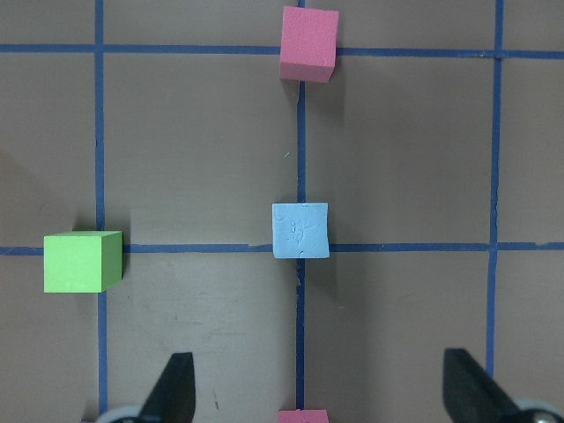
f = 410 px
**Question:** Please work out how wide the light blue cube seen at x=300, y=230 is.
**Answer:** 2 in.

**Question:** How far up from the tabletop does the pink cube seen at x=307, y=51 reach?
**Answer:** 2 in.

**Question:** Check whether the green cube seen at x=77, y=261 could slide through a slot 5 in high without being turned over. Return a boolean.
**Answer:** True

